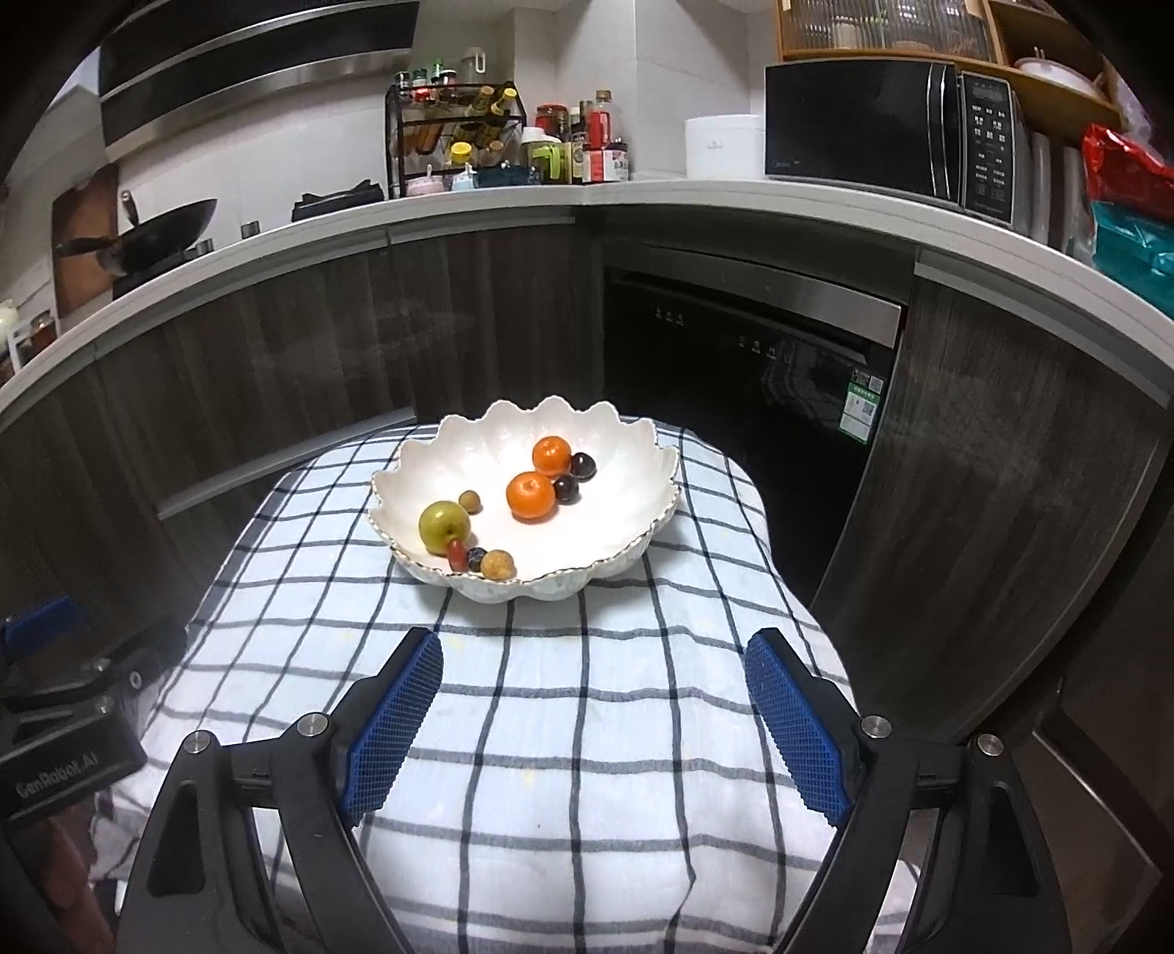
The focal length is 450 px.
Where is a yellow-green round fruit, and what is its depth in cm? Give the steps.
Location: (442, 521)
Edge pixels: (422, 541), (464, 508)
Span in the image = √((464 − 422)² + (541 − 508)²) = 53 px
Physical span ≈ 4.7 cm
Distance from the camera = focal length × physical span / span in the image = 450 × 4.7 / 53 = 39.9 cm
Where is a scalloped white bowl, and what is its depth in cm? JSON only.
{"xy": [593, 538], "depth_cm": 41.2}
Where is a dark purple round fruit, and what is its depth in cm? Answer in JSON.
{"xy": [580, 465], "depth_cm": 47.5}
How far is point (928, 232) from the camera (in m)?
0.276
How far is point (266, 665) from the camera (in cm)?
28.7
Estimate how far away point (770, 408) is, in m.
0.594
